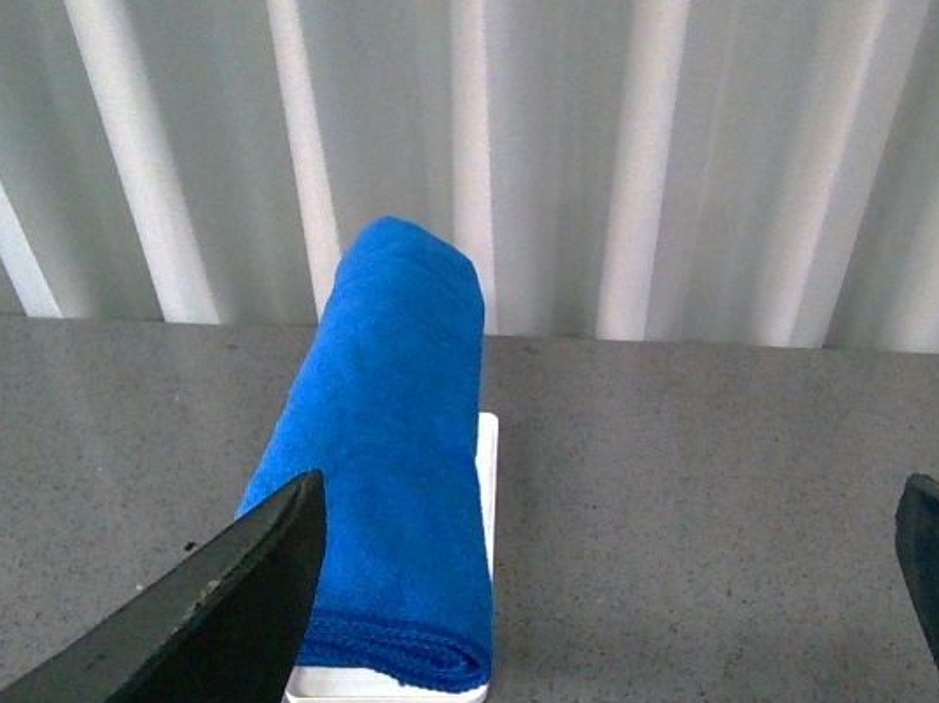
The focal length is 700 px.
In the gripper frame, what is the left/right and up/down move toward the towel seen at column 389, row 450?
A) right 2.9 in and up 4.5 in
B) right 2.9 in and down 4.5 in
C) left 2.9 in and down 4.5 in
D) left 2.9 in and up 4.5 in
C
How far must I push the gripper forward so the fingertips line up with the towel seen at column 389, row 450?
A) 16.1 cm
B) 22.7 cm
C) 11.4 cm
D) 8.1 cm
A
